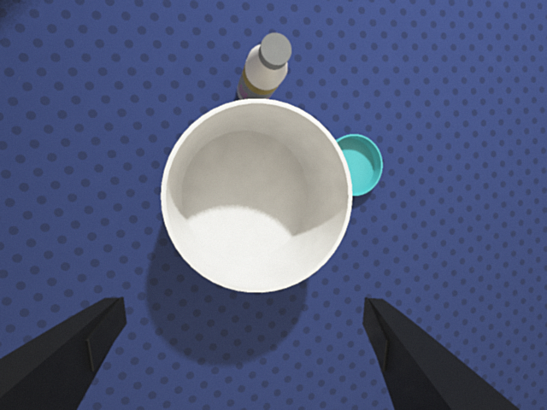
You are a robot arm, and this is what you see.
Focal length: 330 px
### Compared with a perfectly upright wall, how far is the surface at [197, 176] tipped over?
90°.

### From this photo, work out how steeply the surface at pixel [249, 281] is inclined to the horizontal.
89°.

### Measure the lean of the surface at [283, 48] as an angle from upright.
90°.

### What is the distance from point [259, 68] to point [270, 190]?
6.7 in.

